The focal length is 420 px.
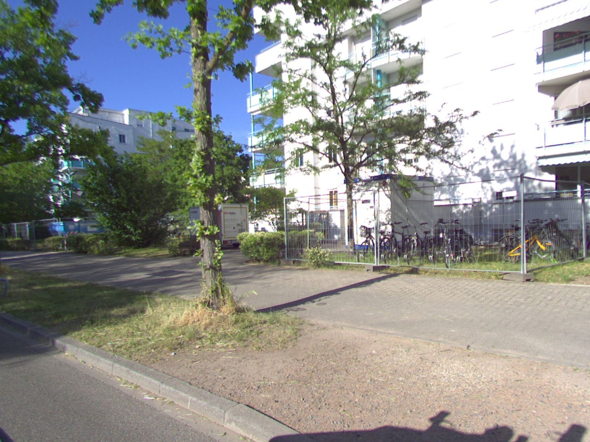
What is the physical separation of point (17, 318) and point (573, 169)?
878 inches

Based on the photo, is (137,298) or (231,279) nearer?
(137,298)

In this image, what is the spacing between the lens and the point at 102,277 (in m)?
12.8

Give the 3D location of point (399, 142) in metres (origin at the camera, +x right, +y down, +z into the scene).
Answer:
(3.24, -2.35, 12.66)

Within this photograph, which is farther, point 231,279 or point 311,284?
point 231,279

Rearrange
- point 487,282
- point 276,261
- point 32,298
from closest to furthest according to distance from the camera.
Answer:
point 487,282, point 32,298, point 276,261

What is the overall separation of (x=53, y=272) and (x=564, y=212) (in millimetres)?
18262

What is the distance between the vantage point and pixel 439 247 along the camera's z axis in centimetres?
973

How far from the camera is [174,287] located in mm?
9893

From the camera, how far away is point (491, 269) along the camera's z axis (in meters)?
8.73

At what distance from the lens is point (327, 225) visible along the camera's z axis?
79.6ft

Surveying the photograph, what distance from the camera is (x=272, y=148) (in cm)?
1165

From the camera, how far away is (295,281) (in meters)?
9.30

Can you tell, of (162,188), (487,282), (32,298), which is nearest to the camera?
(487,282)

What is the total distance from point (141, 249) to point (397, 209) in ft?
46.4

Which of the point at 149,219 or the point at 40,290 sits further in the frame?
the point at 149,219

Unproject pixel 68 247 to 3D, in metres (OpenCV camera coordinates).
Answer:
(-13.93, 1.60, 27.01)

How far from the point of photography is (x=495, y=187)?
1722 centimetres

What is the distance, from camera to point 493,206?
1725 centimetres

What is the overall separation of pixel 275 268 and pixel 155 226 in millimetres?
12919

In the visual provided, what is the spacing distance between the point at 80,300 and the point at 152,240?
575 inches

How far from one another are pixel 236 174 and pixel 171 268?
2879 cm

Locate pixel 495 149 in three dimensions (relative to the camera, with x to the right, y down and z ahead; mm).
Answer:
(8473, -2940, 17090)
